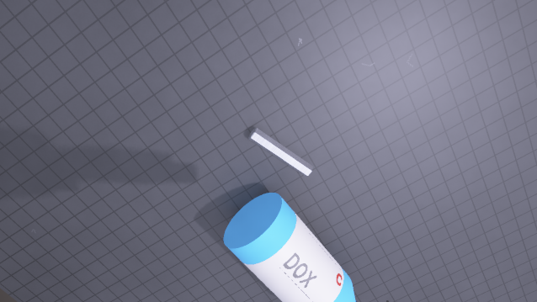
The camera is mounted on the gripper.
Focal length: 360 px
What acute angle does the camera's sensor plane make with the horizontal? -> 21°
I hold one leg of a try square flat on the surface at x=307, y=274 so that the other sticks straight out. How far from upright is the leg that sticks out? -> 22°
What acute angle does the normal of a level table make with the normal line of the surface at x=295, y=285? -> 3°
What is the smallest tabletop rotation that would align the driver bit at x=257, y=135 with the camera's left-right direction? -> 37°
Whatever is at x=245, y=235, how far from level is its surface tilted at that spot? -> 90°
